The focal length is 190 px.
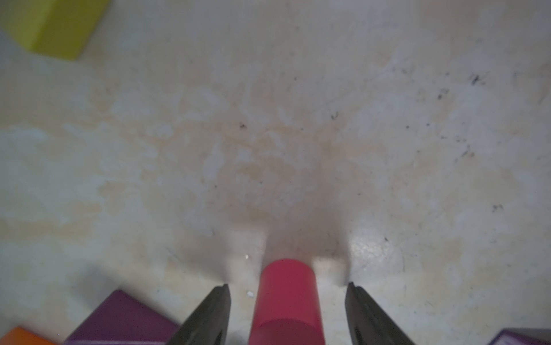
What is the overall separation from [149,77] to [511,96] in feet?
0.426

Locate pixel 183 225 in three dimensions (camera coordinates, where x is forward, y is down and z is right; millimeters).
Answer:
(90, 19, -46)

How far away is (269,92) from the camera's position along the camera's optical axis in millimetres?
70

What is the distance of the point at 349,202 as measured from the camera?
83 millimetres

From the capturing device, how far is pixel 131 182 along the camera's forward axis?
84 mm

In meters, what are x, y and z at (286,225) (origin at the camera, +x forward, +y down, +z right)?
(0.088, 0.018, 0.002)

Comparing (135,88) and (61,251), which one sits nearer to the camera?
(135,88)

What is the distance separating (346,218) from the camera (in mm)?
86

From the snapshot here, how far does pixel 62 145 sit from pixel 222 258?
0.080 metres

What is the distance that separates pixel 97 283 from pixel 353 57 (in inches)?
6.24

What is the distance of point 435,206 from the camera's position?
8.2 cm

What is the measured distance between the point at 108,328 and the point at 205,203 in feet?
0.255

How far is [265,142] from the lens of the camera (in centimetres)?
7.6

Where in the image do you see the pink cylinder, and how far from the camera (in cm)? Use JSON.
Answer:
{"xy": [287, 301], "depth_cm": 6.9}

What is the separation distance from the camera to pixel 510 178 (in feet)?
0.254

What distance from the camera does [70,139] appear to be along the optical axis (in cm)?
7.9

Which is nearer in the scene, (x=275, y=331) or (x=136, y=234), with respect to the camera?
(x=275, y=331)
